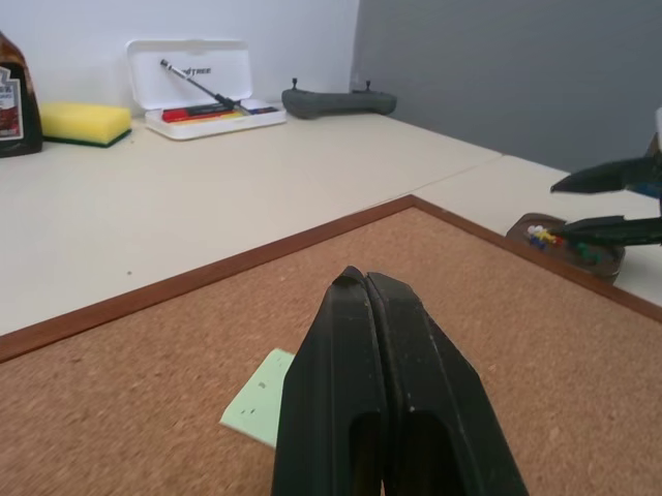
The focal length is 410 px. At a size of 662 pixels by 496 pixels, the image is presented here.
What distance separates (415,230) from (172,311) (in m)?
0.203

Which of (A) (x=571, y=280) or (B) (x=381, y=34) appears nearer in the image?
(A) (x=571, y=280)

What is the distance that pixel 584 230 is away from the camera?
33.4 centimetres

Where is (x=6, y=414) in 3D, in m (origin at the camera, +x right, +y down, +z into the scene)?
(-0.133, 0.067, 0.164)

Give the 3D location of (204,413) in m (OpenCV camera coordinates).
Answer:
(-0.055, 0.070, 0.174)

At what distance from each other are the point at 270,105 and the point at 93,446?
1.976ft

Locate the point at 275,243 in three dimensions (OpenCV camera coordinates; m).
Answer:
(-0.041, -0.006, 0.297)

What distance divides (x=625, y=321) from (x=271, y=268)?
0.233m

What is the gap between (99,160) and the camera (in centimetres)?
43.1

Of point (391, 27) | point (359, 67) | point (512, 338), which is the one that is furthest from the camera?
point (359, 67)

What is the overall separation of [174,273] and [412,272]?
162 millimetres

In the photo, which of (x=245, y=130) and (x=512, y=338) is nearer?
(x=512, y=338)

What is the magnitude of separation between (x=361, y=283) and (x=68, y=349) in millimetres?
178

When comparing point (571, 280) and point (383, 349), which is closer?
point (383, 349)

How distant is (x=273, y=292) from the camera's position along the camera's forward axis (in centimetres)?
25.1

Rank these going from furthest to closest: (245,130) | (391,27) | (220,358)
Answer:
(391,27) → (245,130) → (220,358)

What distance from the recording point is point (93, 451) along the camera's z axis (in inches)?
6.10

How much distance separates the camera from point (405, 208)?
14.92 inches

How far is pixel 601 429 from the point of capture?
0.613 feet

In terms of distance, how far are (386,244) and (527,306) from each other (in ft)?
0.357

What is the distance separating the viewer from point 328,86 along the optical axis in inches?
33.24

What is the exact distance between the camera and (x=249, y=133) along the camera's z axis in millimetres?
574

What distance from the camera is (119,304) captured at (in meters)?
0.225
